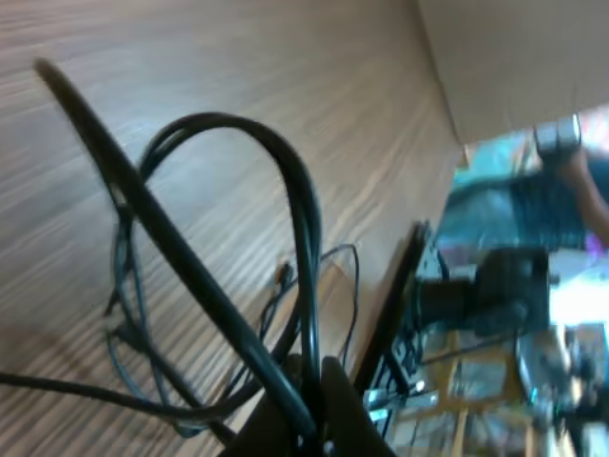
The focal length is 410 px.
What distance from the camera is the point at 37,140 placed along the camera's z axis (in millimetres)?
197

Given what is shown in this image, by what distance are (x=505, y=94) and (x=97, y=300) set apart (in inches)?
33.49

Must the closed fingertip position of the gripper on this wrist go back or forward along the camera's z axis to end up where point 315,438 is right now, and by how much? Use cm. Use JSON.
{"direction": "back", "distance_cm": 2.8}

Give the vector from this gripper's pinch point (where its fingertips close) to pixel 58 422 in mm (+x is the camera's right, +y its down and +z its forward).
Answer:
(-113, 53, 92)

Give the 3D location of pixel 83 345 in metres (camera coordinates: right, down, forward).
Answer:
(-0.107, 0.057, 0.200)

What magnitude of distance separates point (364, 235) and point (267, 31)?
0.228m

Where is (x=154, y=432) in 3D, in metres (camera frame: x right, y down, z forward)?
(-0.081, 0.110, 0.223)

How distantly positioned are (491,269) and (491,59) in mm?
551

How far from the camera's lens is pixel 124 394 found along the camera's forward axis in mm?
212

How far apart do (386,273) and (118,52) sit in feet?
1.182

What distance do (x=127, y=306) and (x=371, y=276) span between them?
29.3 centimetres

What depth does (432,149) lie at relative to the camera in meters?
0.718

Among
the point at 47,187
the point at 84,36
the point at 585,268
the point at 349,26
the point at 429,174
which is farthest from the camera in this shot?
the point at 429,174

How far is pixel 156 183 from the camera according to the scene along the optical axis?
0.812ft

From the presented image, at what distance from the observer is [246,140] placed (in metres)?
0.320

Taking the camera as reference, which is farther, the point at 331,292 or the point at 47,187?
the point at 331,292

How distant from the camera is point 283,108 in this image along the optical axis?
1.202 feet

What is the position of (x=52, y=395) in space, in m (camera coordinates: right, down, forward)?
(-0.113, 0.075, 0.187)

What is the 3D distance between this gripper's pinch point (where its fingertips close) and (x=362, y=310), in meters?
0.342

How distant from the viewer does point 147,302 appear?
23.1 centimetres

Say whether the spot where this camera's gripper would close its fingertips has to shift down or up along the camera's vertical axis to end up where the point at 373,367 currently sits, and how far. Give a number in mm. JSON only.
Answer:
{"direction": "down", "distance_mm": 104}

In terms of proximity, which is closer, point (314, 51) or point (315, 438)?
point (315, 438)

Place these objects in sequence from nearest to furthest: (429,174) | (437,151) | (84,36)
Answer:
(84,36) < (429,174) < (437,151)

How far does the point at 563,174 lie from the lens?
1266 millimetres

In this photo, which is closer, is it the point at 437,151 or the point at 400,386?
the point at 400,386

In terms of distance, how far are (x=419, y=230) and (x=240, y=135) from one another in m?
0.358

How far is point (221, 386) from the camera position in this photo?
0.868 ft
